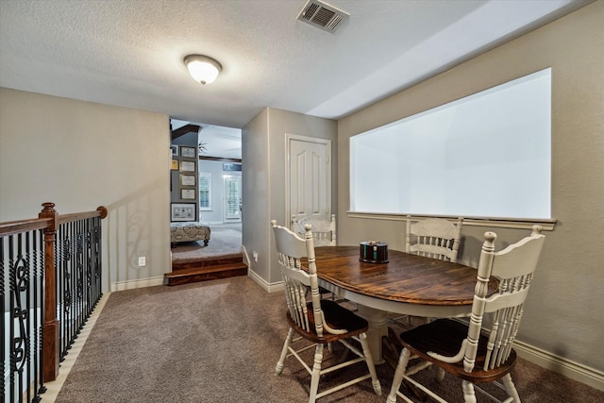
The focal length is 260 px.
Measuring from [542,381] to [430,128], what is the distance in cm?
234

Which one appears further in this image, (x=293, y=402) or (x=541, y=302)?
(x=541, y=302)

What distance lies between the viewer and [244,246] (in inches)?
169

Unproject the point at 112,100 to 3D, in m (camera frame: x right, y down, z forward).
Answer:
(-2.36, -1.26, 3.21)

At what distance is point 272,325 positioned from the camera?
2486 millimetres

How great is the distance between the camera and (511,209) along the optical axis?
2.20 metres

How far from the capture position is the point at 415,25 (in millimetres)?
1894

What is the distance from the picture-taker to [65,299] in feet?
6.82

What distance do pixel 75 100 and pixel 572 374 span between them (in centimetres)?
542

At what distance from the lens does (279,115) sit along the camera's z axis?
3.53m

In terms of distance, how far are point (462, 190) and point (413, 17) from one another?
1.64 metres

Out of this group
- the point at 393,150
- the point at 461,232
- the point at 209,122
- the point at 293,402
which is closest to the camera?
the point at 293,402

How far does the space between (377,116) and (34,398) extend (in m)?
3.83

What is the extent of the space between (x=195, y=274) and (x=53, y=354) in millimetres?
2052

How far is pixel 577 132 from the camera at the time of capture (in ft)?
5.72

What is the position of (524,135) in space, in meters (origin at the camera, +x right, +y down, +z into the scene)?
(1.82, -0.54, 2.12)

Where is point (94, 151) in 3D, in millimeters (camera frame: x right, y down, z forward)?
(-2651, -640, 3299)

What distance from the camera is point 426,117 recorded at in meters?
2.95

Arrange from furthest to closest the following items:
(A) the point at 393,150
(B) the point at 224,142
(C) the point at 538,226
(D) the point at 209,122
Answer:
(B) the point at 224,142 > (D) the point at 209,122 > (A) the point at 393,150 > (C) the point at 538,226

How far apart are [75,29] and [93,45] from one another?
178mm

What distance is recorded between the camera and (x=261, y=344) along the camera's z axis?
215 centimetres

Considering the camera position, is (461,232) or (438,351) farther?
(461,232)

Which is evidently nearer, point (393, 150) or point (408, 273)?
point (408, 273)
